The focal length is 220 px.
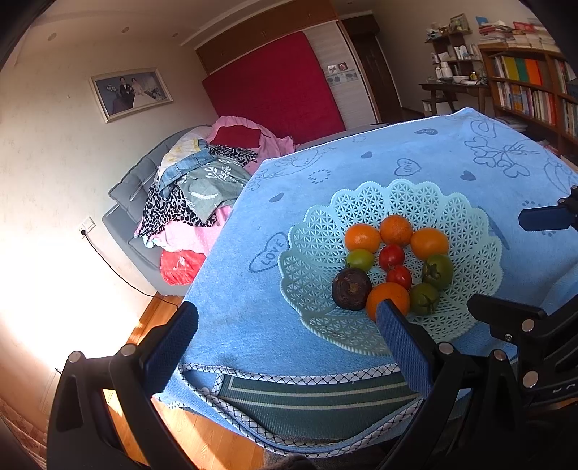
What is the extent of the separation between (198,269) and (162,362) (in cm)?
139.2

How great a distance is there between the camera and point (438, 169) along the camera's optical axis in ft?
1.071

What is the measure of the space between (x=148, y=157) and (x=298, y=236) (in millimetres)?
1974

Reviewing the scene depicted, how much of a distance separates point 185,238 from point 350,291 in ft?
3.959

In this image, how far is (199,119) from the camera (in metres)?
2.683

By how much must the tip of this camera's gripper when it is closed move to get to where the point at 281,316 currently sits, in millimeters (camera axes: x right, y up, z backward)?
(-5, -48, -98)

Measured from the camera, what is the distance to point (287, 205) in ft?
1.359

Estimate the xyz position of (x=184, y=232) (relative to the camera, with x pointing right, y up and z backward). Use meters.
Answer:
(-0.586, 0.037, -1.176)

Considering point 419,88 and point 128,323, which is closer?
point 128,323

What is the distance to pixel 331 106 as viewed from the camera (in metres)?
2.747

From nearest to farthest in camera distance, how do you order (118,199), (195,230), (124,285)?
(195,230) < (118,199) < (124,285)

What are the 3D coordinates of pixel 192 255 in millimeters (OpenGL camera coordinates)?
(-596, -103, -1320)

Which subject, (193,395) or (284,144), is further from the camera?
(284,144)

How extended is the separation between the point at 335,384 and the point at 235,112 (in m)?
3.687

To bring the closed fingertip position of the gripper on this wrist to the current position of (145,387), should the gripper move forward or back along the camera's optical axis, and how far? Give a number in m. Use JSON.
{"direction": "back", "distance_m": 0.078}

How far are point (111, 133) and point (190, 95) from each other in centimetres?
162.5

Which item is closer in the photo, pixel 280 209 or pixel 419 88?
pixel 280 209

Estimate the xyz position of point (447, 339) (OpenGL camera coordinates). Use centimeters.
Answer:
(11.0, -6.9, -11.1)

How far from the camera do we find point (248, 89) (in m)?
2.801

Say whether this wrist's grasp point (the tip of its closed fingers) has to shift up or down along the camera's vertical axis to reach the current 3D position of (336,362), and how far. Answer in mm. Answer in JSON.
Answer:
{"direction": "down", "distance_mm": 71}

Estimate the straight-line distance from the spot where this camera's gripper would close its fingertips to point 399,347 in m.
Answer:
0.072

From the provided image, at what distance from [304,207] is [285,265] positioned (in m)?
0.199

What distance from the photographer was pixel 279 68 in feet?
8.314

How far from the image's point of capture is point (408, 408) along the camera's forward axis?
108 mm

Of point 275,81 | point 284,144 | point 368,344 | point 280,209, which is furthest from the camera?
point 275,81

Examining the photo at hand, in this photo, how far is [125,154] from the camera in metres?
1.544

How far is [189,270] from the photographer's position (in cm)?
136.1
